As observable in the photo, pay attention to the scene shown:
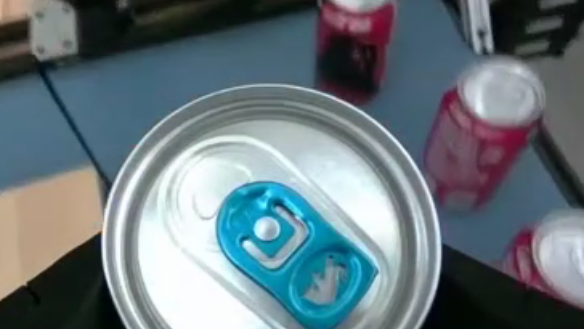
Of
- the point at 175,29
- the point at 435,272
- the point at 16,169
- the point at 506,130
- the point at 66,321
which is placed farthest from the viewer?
the point at 175,29

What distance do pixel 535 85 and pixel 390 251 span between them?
327 millimetres

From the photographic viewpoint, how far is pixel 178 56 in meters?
0.55

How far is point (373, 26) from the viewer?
16.50 inches

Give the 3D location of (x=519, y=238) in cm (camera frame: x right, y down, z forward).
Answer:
(13.3, 4.4, 33.2)

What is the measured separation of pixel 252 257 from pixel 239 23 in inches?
20.65

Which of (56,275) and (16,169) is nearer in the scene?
(56,275)

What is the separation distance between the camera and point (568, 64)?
162.0cm

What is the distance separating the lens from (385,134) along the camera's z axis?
0.09 meters

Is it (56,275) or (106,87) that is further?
(106,87)

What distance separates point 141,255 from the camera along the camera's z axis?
0.257 feet

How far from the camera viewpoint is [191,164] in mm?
85

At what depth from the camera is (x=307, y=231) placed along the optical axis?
81 millimetres

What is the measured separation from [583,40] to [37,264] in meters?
1.72

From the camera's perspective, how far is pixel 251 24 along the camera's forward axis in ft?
1.89

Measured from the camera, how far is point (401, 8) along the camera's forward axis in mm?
580

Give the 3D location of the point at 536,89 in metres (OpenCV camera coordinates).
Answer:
(0.159, -0.050, 0.369)

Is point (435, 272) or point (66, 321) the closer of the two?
point (66, 321)

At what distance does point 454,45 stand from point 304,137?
0.50 meters

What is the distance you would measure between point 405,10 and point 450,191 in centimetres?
24.1

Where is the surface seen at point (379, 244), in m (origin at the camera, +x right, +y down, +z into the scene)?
(0.013, 0.012, 0.083)

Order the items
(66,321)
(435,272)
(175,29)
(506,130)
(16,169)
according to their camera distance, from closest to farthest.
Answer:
(66,321), (435,272), (506,130), (16,169), (175,29)
